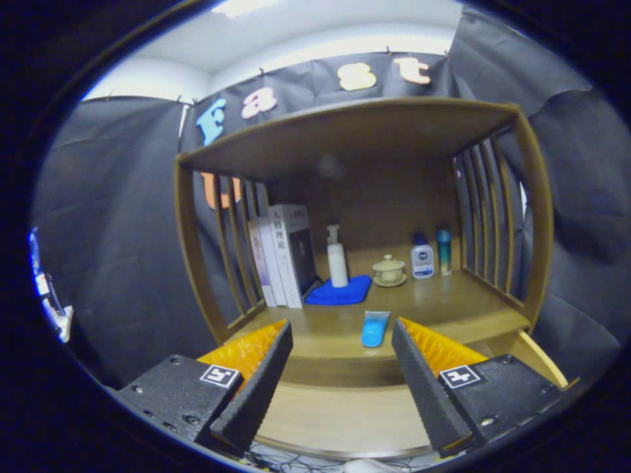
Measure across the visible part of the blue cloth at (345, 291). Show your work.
Physical size: about 14.7 cm
Edge pixels: (307, 296), (369, 288)
Size in pixels = sqrt((369 - 307)^2 + (296 - 288)^2) = 63 px
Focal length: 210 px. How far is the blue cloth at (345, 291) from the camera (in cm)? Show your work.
Distance = focal length * physical size / size in pixels = 210 * 14.7 / 63 = 49.0 cm
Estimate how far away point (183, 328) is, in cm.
79.2
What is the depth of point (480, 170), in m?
0.373
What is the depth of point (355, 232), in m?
0.556
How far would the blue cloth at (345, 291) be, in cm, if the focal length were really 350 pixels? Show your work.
Distance = focal length * physical size / size in pixels = 350 * 14.7 / 63 = 81.7 cm
